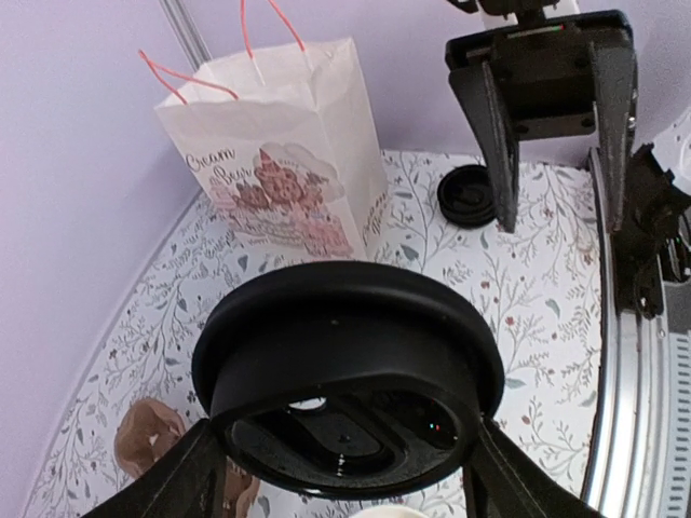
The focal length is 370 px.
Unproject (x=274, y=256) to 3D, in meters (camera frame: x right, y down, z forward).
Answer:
(-0.101, 0.004, 0.546)

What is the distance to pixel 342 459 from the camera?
98 mm

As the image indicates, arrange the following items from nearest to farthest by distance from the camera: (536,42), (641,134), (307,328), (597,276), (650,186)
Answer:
(307,328)
(536,42)
(650,186)
(597,276)
(641,134)

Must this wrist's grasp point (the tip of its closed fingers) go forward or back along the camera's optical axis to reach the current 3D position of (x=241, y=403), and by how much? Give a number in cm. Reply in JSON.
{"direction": "back", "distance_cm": 2.1}

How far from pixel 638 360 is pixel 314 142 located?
43.1 centimetres

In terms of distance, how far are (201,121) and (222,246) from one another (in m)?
0.269

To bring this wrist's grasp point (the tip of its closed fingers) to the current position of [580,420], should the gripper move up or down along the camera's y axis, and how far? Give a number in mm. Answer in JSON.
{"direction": "down", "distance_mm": 123}

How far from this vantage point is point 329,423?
8.6 centimetres

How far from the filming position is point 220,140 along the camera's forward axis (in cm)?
37.7

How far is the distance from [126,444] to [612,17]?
596 millimetres

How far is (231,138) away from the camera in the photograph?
1.209ft

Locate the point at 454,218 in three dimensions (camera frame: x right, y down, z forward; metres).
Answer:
(0.148, -0.047, 0.475)

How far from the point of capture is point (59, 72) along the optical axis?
403mm

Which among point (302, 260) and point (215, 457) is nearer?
point (215, 457)

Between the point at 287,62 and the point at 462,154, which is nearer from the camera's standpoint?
the point at 287,62

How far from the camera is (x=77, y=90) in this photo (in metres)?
0.441

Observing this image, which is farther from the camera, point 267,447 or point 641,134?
point 641,134

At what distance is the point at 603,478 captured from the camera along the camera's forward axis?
0.849ft

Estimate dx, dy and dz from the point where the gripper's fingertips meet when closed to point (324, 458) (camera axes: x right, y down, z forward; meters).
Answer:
(-0.006, 0.008, 0.003)

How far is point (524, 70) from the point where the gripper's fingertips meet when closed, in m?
0.179

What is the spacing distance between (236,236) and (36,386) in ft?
1.434

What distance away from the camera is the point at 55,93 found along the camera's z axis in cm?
40.8

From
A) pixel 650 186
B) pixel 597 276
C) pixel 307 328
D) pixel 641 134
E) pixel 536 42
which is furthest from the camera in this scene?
pixel 641 134

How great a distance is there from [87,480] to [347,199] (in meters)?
0.544

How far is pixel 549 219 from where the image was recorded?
1.516 ft

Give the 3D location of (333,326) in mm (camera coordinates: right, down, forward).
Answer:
(-2, 15, 75)

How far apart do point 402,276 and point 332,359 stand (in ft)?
0.075
